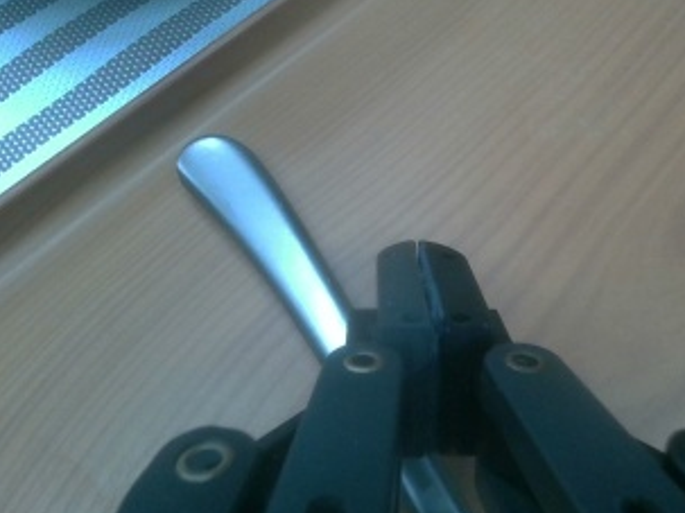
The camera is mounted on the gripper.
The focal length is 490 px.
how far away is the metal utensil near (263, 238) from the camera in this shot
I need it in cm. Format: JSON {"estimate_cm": 11.8}
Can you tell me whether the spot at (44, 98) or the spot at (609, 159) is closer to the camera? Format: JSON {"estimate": "spot at (609, 159)"}
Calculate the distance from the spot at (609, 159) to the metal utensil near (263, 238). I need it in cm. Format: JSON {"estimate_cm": 9.1}
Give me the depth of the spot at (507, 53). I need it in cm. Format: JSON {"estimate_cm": 13.9}
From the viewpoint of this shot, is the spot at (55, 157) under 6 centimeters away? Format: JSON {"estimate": false}
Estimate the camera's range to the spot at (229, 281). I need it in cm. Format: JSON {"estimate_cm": 11.9}
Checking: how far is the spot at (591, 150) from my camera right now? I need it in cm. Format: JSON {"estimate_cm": 12.6}
